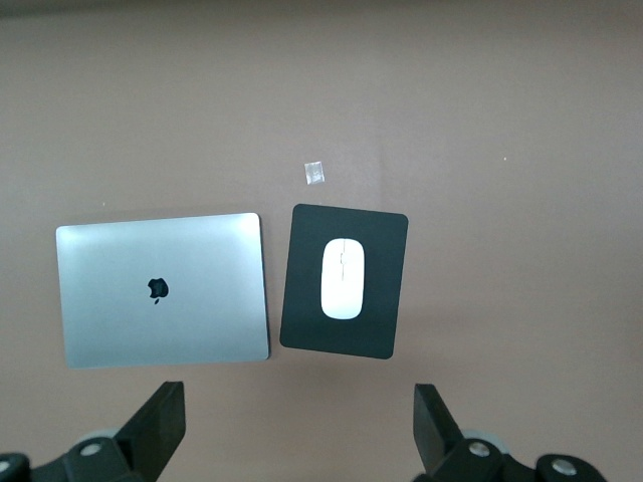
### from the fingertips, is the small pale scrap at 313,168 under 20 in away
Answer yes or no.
Yes

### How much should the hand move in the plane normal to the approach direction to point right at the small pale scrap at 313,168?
To center the small pale scrap at 313,168 on the tool axis, the gripper moves 6 mm to the left and 137 mm up.

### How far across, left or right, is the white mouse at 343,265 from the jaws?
The lateral move that lines the hand up with the white mouse at 343,265 is 35 mm to the right.

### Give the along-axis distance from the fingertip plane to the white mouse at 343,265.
The along-axis distance from the fingertips to the white mouse at 343,265 works out to 376 mm.

